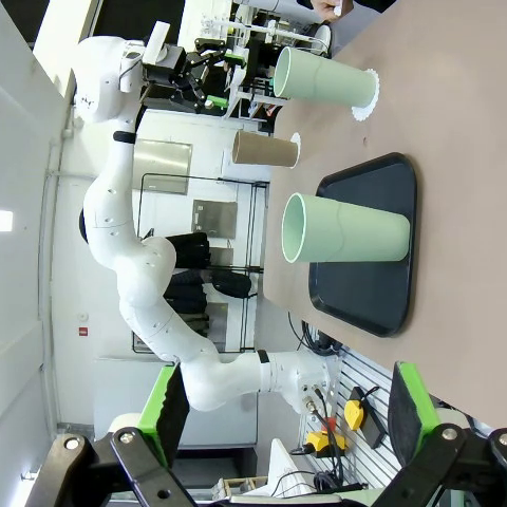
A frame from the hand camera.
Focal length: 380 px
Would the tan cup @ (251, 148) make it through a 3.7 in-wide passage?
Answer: Yes.
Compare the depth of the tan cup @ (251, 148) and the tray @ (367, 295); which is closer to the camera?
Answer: The tray.
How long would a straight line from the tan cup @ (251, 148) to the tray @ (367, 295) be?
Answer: Around 0.495 m.
